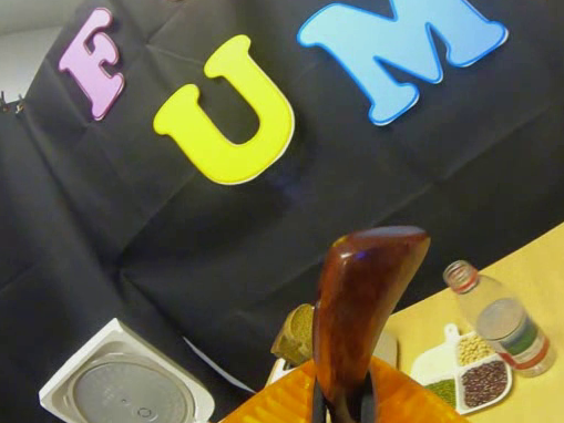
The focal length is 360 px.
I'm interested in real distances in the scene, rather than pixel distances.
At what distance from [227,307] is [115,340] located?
61.1cm

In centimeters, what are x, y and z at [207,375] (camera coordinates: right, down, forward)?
(-30.5, 70.3, 121.8)

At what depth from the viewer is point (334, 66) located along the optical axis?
0.685 meters

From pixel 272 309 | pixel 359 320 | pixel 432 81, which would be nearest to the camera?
pixel 359 320

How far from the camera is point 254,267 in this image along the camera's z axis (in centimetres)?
96.1

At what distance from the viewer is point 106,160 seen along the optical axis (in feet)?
3.151

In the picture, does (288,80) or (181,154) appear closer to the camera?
(288,80)

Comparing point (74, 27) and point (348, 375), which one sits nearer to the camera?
point (348, 375)

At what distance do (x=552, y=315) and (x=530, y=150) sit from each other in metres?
0.395

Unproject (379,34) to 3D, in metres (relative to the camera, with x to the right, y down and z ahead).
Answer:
(0.182, -0.404, 0.621)

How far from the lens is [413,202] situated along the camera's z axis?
74.7cm

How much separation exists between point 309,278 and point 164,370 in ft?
1.716

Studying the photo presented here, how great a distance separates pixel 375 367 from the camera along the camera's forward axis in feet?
0.390

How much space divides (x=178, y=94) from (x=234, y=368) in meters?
1.032

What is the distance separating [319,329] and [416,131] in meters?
0.678

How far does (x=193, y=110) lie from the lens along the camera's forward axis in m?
0.819

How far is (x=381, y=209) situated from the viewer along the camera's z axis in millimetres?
783

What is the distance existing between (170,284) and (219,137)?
1.794ft

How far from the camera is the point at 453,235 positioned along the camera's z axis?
741 millimetres

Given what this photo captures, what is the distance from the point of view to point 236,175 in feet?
2.805

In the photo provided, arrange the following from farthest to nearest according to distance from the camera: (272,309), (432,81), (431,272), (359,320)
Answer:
(272,309) > (431,272) > (432,81) > (359,320)

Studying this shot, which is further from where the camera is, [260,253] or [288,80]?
[260,253]

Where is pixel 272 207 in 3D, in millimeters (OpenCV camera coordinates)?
(-25, -10, 870)
